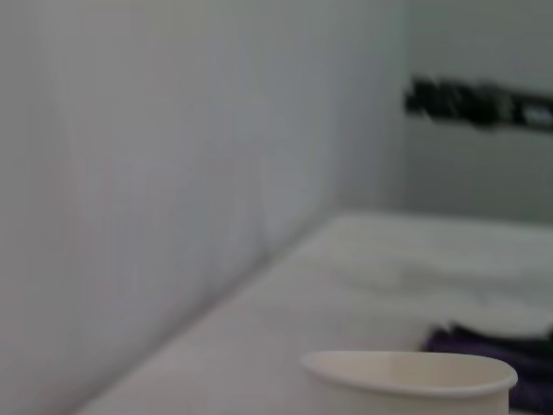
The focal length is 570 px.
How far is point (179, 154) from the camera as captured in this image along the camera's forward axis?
54.7 centimetres

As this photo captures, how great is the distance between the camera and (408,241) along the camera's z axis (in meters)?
0.725

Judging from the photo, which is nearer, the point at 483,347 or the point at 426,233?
the point at 483,347

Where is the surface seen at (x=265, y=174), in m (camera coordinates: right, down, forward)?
(-0.014, -0.040, 0.696)

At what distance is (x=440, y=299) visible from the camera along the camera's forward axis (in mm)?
581

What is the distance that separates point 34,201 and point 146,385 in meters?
0.176

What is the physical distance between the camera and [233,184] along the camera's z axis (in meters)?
0.637

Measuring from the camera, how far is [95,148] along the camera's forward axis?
1.487ft

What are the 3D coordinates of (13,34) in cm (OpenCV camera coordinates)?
(-17.3, -11.4, 37.9)

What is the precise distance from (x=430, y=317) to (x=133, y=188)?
0.981ft

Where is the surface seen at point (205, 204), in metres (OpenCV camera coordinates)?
(-0.073, -0.003, 0.594)

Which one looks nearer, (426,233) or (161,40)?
(161,40)

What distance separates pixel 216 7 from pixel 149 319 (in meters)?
0.313

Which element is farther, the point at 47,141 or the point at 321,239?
the point at 321,239

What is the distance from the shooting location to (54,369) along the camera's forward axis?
442 millimetres

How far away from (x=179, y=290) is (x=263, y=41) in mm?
298

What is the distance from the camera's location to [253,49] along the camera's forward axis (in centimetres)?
64.3

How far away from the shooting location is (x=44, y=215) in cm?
41.8

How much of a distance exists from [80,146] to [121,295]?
13.7 cm

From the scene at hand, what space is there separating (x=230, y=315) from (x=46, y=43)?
0.303 m

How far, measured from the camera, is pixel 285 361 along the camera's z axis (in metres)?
0.494
